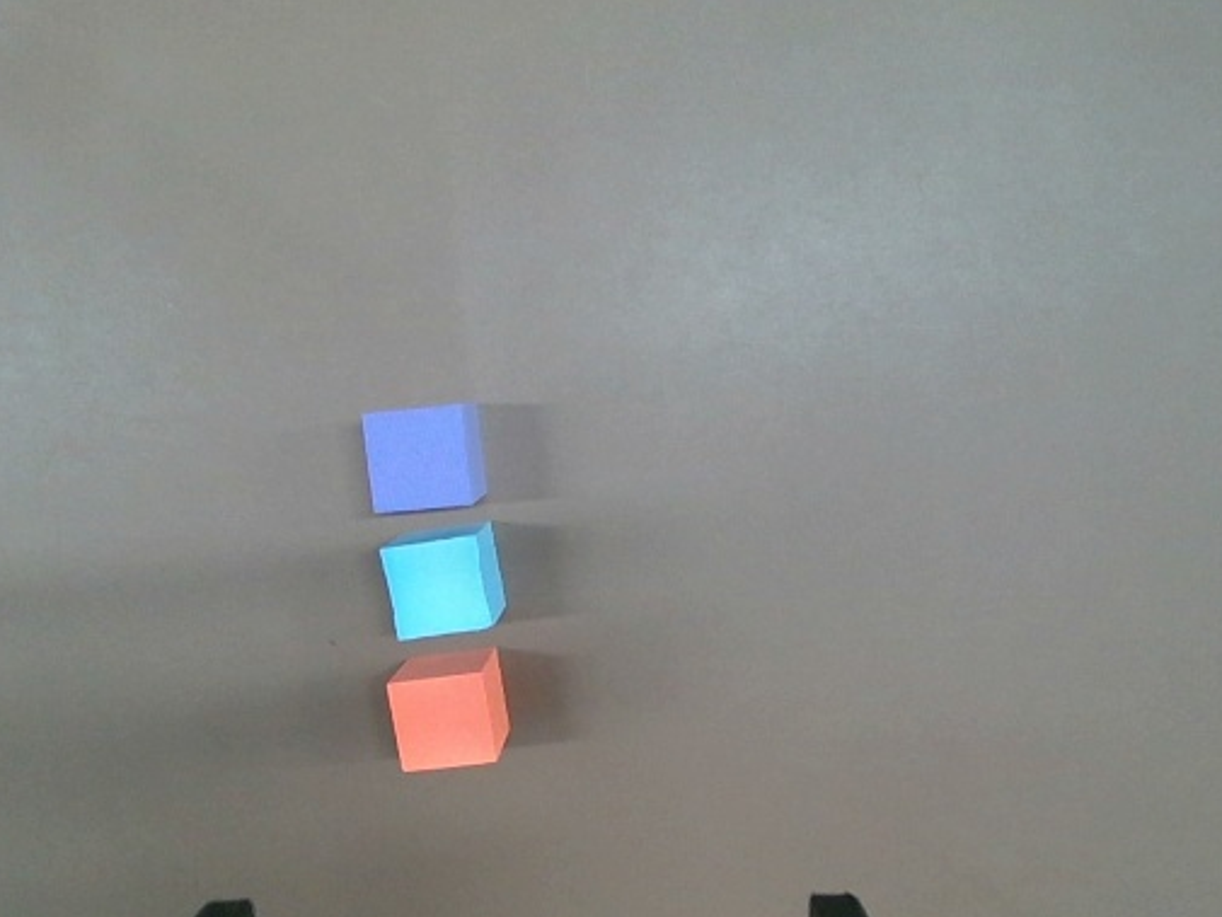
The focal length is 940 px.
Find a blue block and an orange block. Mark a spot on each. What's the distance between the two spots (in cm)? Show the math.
Blue block: at (441, 569), depth ≈ 57.4 cm
Orange block: at (448, 695), depth ≈ 59.2 cm
Offset in the image plane ≈ 7.9 cm
Depth offset = 59.2 - 57.4 = 1.8 cm
Straight-line distance = √(offset in the image plane² + depth offset²) = √(7.9² + 1.8²) = 8.1 cm
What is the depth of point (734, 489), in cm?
61.2
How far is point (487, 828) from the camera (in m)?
0.674
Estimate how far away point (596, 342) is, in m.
0.598
